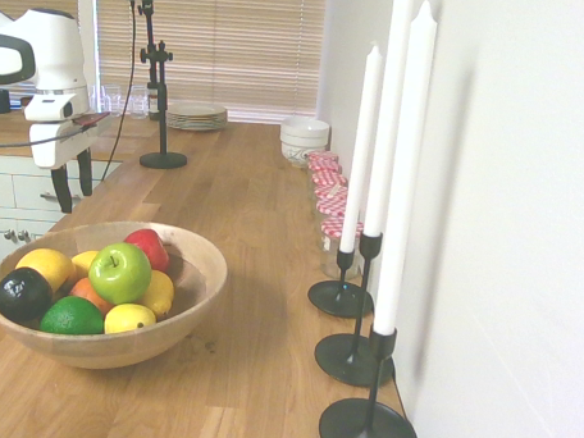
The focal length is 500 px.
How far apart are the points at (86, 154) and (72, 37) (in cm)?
22.4
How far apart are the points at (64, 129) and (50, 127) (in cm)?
4.9
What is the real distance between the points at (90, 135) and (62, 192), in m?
0.132
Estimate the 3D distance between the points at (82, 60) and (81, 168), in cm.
21.3
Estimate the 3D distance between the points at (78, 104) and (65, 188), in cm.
14.8
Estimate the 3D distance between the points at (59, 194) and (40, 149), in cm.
10.3
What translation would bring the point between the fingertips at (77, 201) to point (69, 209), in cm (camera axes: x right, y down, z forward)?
0.1, 1.2, -4.7
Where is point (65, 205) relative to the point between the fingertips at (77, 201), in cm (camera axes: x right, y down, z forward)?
-0.4, 0.5, -5.0
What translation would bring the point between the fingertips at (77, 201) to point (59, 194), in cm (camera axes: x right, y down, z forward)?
-1.2, -1.6, -6.0
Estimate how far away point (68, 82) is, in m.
0.837
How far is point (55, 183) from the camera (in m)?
0.871
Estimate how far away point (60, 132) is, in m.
0.839
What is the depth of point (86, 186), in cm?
97.3
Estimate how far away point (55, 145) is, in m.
0.809
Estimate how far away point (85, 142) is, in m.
0.927
